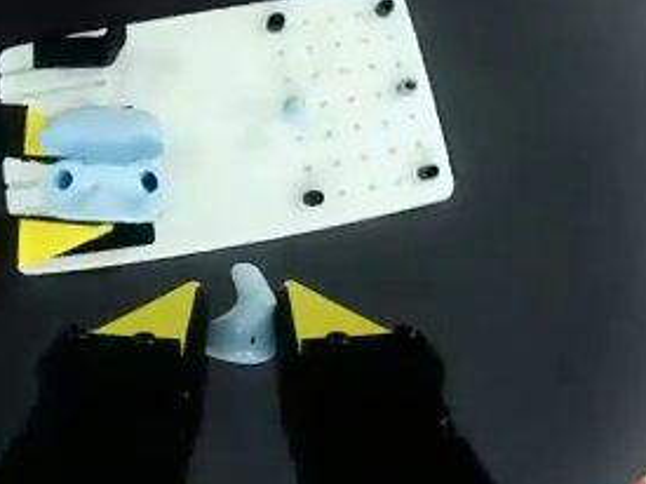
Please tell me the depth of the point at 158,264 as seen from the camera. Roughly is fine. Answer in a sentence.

The point at 158,264 sits 304 mm from the camera.

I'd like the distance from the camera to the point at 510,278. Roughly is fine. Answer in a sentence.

As far as I can tell, the point at 510,278 is 350 mm from the camera.

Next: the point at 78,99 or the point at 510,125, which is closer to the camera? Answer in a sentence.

Of the point at 78,99 and the point at 510,125, the shallower in depth is the point at 78,99.

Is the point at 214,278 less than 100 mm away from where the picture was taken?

No

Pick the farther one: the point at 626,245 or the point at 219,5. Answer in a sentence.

When the point at 626,245 and the point at 219,5 are compared by camera distance, the farther is the point at 626,245.

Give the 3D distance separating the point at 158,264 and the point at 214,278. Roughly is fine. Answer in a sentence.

The 3D distance between the point at 158,264 and the point at 214,278 comes to 37 mm.

